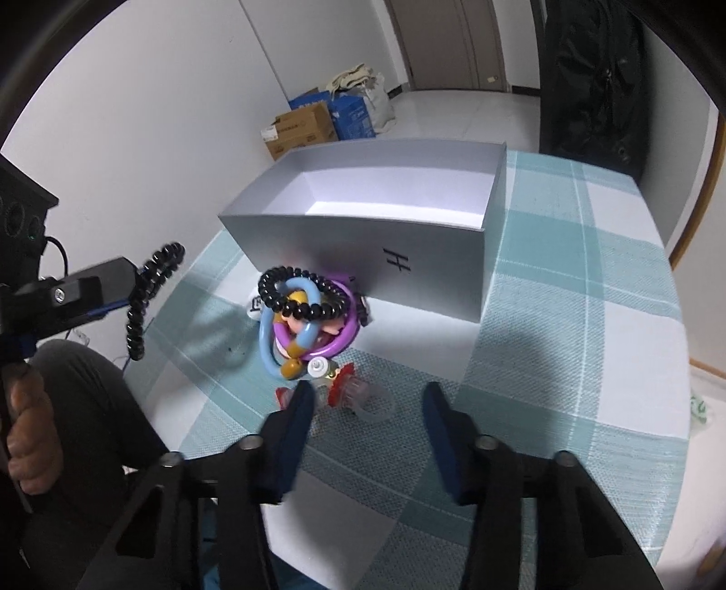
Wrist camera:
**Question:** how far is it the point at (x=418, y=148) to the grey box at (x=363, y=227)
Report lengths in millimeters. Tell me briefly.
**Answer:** That's roughly 95 mm.

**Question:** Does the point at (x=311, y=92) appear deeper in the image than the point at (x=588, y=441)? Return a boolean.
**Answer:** true

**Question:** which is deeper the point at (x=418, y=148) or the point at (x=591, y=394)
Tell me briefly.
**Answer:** Probably the point at (x=418, y=148).

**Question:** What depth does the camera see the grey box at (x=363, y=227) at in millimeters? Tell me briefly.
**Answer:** Depth: 122 mm.

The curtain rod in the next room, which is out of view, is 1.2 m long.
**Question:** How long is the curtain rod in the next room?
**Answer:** The curtain rod is 1.2 m long.

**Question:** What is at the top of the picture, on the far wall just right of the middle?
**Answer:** A brown door

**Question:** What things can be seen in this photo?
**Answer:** There is an open box, beaded bands, colourful rings, clear plastic items with red parts, a checked tablecloth, cardboard boxes, a door, a black bag-like item, a person's hand and gripper parts.

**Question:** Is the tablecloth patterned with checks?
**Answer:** Yes, the tablecloth has a checked pattern.

